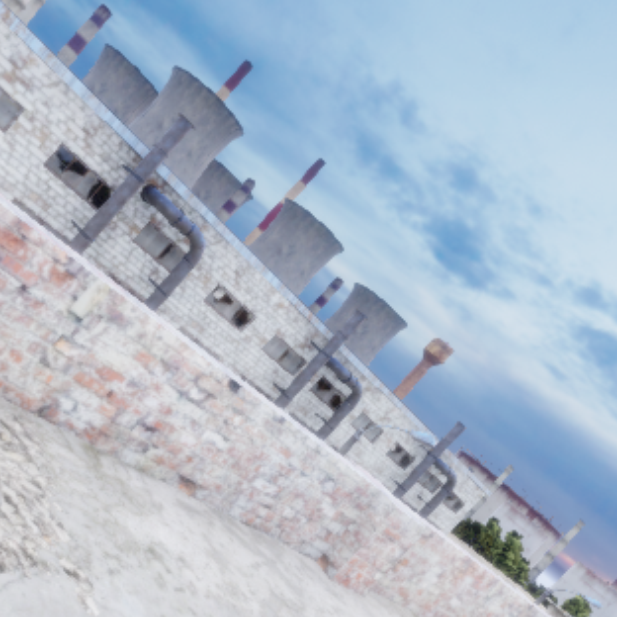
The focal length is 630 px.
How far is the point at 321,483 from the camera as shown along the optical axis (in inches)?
191

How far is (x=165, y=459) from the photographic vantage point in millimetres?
3865

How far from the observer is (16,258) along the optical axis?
9.25 feet

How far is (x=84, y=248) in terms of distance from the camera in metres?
21.9

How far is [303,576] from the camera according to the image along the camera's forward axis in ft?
15.2

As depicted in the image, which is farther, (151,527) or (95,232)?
(95,232)

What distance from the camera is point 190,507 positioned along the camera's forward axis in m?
3.95

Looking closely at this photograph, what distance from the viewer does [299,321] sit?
1219 inches

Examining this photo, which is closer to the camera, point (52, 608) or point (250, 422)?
point (52, 608)

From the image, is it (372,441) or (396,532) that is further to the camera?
(372,441)

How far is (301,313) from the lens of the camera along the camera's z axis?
30621 millimetres

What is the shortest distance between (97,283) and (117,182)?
69.4 ft

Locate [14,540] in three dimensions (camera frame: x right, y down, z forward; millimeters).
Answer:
(-1058, 834, 2118)

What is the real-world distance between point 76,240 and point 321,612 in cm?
1993

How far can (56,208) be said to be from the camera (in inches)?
863

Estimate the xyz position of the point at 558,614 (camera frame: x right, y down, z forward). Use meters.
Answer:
(21.23, 26.74, 57.96)

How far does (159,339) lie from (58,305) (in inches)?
24.5

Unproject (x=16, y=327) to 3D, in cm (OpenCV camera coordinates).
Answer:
(-145, 9, 296)

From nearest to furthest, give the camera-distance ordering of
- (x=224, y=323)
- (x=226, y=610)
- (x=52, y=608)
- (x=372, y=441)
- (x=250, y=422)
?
(x=52, y=608) < (x=226, y=610) < (x=250, y=422) < (x=224, y=323) < (x=372, y=441)

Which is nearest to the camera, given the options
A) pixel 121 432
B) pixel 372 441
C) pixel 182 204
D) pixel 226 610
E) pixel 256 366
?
pixel 226 610

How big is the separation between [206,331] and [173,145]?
355 inches

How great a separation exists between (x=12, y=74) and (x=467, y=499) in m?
41.2

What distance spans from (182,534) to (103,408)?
84 cm
